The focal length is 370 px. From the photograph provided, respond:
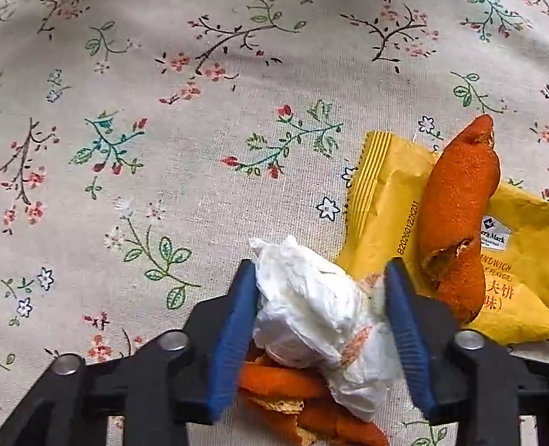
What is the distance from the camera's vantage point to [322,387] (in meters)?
0.12

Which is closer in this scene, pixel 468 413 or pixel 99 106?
pixel 468 413

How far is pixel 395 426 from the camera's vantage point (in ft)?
0.42

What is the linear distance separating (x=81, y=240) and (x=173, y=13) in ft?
0.41

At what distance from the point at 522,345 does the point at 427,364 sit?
9.9 cm

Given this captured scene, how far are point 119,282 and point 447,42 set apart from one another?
0.660 feet

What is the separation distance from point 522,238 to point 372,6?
144 millimetres

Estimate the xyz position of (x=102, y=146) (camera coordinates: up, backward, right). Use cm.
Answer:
(3.3, -15.7, -8.0)

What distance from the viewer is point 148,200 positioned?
0.493 ft

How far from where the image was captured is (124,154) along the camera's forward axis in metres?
0.16

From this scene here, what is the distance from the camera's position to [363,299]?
0.12 metres

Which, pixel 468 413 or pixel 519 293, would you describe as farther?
pixel 519 293

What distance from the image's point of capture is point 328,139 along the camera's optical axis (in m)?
0.16

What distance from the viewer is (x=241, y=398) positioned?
130 mm

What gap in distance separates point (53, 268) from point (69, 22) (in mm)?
144

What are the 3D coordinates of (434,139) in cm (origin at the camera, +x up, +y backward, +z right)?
(3.8, -16.0, 7.4)

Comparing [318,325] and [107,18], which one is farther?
[107,18]

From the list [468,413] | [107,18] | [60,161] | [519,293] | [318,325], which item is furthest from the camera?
[107,18]

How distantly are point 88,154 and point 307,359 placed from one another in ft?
0.42

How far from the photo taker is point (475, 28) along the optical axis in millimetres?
173

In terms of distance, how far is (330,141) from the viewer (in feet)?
0.52

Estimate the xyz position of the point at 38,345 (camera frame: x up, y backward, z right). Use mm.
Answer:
(-56, -133, -104)

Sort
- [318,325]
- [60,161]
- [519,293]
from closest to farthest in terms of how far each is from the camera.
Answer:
[318,325], [519,293], [60,161]
